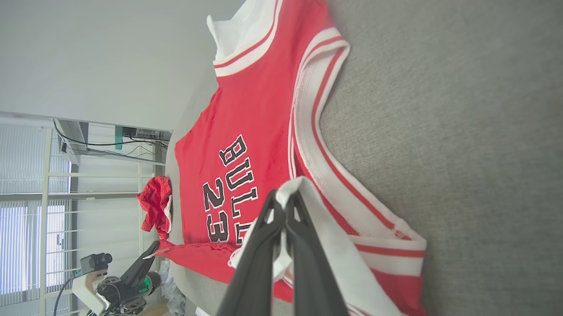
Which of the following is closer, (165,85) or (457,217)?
(457,217)

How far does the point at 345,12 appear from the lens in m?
0.149

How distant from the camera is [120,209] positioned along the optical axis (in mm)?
2259

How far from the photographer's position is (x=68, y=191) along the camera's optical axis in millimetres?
1983

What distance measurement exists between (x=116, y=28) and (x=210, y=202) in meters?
0.610

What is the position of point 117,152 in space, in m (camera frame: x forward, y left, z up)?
(1.713, 1.315, 0.185)

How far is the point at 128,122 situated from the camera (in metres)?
1.053

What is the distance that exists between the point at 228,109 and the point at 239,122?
1.46 inches

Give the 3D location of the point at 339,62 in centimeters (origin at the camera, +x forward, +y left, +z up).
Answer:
(15.0, -4.0, 7.8)

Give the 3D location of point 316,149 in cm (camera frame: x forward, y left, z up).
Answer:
(15.8, -2.5, 1.9)

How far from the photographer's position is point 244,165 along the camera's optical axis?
0.235 meters

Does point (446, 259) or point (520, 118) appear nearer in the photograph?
point (520, 118)

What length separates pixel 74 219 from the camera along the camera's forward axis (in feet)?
6.566

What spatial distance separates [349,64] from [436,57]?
5.3 centimetres

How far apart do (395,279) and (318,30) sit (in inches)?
6.77

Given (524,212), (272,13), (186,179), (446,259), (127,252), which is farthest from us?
(127,252)

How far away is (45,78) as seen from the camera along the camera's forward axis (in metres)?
0.696

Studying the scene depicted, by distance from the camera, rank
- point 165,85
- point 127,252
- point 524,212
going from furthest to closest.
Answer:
point 127,252 > point 165,85 > point 524,212

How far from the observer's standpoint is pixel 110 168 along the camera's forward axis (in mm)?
2232

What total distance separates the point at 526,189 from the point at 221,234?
274 mm

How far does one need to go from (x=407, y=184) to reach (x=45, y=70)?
41.49 inches

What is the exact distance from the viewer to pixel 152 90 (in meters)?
0.841

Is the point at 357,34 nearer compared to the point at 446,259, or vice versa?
the point at 446,259
